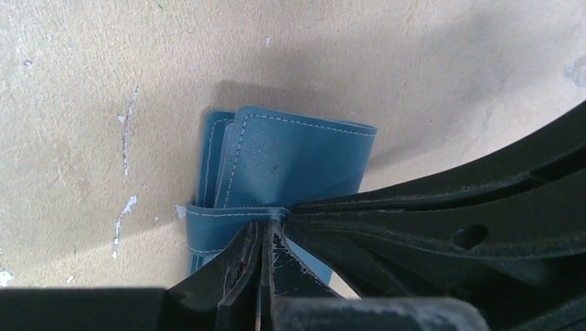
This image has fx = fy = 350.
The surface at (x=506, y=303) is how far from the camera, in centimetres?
10.0 centimetres.
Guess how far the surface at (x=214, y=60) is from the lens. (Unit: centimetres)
13.3 centimetres.
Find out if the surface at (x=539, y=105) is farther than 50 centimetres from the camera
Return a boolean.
False
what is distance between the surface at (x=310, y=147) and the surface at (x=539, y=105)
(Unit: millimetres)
181 millimetres.
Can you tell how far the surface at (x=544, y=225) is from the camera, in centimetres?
8.0 centimetres.
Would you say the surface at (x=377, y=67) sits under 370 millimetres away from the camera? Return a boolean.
True
